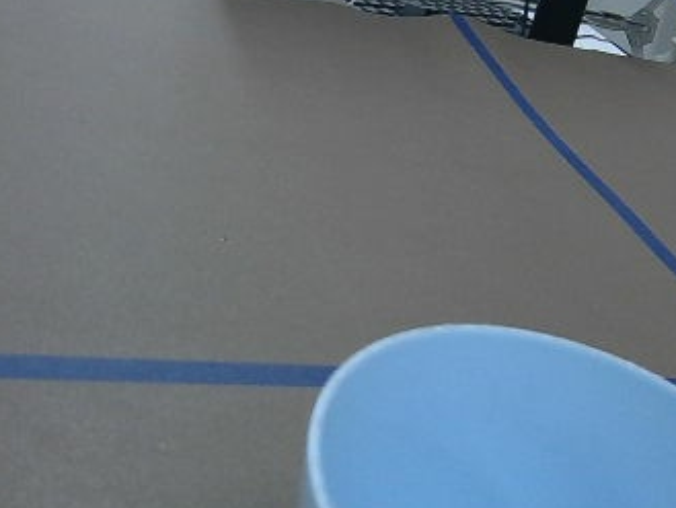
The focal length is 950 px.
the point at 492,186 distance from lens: 43 centimetres
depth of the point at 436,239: 37 centimetres
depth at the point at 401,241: 36 centimetres
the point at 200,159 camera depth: 39 centimetres
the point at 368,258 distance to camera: 35 centimetres
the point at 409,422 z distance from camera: 16 centimetres
